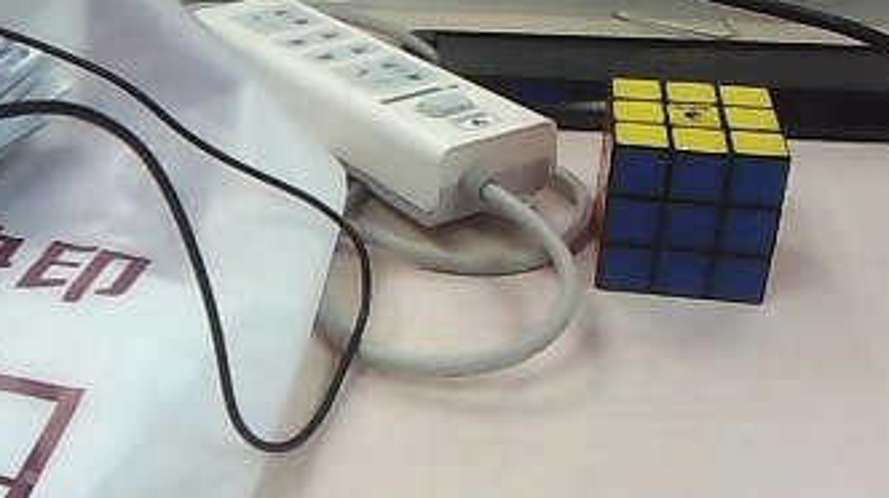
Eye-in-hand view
If the photo is trimmed a little at a time from the top, which of the coloured puzzle cube at pixel <692, 186> or the white power strip gets cut off first? Answer: The white power strip.
If someone pokes the right side of the coloured puzzle cube at pixel <692, 186> from the camera's perspective, does it slide farther or closer with respect to the white power strip? Answer: Closer.
With a horizontal ruler's zero at the left edge of the photo, which has the larger reading, the coloured puzzle cube at pixel <692, 186> or the white power strip? Answer: The coloured puzzle cube.
If the gripper ignored the item closer to the image's top edge, which of the white power strip or the coloured puzzle cube at pixel <692, 186> would it pick? Answer: The coloured puzzle cube.
